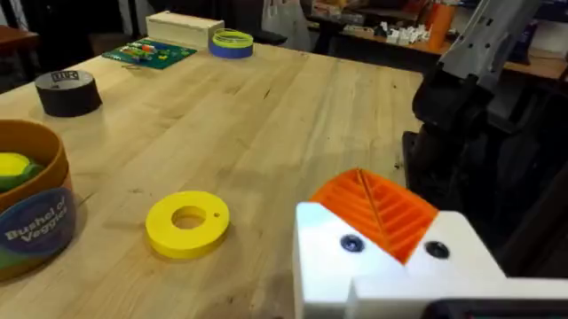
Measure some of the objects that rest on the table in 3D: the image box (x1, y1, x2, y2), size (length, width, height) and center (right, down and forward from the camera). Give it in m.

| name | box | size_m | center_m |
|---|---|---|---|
| yellow ring | [146, 191, 230, 259] | [0.084, 0.084, 0.016] | [-0.105, 0.072, 0.354] |

